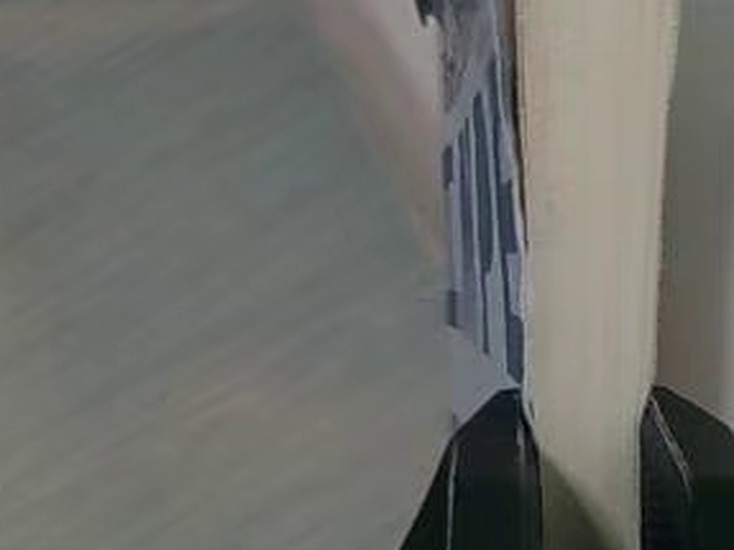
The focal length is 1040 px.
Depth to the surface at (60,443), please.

38.4 inches.

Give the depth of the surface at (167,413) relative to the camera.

Looks like 37.3 inches.

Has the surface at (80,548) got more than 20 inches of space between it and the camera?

Yes

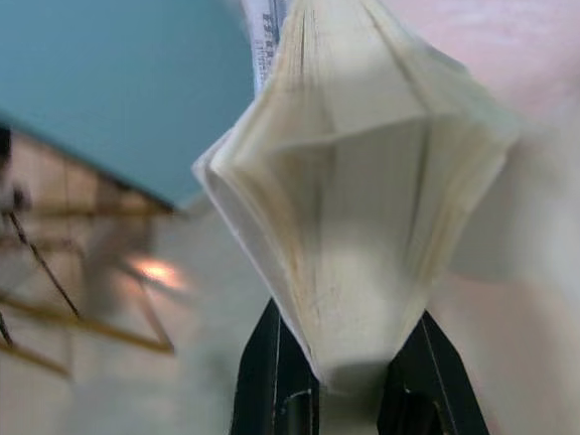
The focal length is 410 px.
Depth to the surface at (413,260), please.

2.5 inches.

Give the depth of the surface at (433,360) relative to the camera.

Looks like 2.7 inches.

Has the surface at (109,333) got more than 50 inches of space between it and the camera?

No

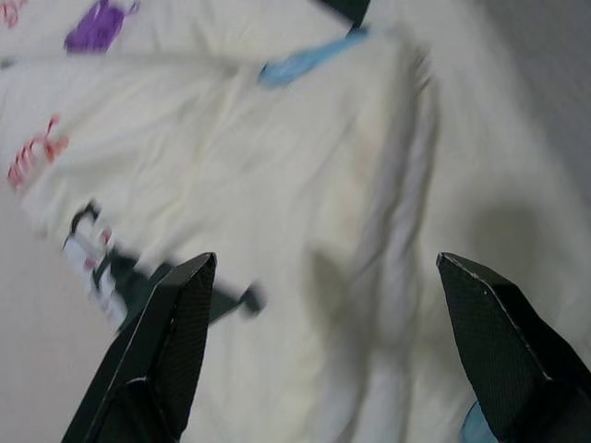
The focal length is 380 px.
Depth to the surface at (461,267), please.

4.0 inches.

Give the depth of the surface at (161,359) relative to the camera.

Looks like 2.8 inches.

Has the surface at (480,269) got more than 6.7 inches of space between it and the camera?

No

